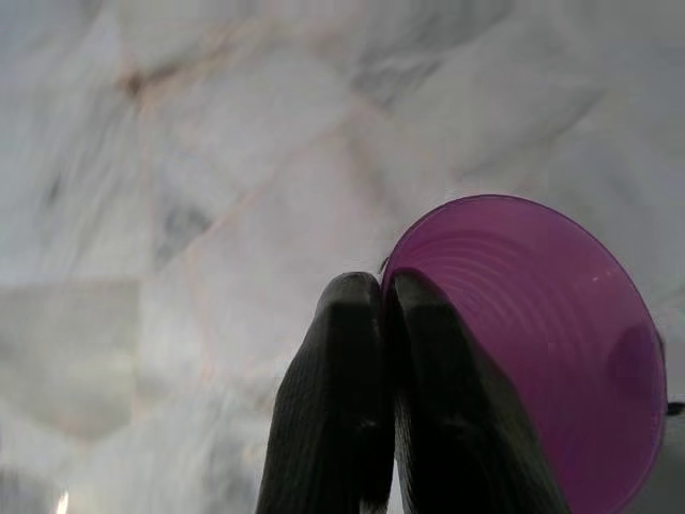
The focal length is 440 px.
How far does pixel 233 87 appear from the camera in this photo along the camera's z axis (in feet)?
2.554

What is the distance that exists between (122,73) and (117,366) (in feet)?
1.731

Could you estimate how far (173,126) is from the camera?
0.782 meters

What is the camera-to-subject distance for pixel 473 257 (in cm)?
12.4

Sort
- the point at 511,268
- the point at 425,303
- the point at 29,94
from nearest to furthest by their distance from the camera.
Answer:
1. the point at 425,303
2. the point at 511,268
3. the point at 29,94

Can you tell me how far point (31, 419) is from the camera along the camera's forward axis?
0.789m

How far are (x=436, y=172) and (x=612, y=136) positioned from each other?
1.117 feet

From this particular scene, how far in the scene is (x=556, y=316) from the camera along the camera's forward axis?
4.90 inches

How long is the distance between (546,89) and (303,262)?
1.741 ft

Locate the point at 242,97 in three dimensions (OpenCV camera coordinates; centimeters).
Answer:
(-18.3, -28.0, 77.5)

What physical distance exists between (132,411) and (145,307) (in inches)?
6.90

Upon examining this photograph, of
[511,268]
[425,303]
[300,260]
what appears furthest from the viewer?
[300,260]

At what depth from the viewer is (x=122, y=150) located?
0.792 meters

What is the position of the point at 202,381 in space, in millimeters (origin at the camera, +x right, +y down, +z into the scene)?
(-231, 203, 709)

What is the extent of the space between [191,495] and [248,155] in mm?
568

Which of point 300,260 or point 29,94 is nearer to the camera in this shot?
point 300,260

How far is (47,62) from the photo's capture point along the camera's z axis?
81.6 centimetres

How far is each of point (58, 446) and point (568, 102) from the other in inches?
42.89

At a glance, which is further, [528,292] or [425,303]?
[528,292]

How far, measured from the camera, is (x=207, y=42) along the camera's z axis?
0.788 meters

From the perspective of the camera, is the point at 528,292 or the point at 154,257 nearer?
the point at 528,292

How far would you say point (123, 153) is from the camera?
791mm

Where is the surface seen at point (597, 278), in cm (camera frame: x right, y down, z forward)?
(7.1, 0.6, 12.2)
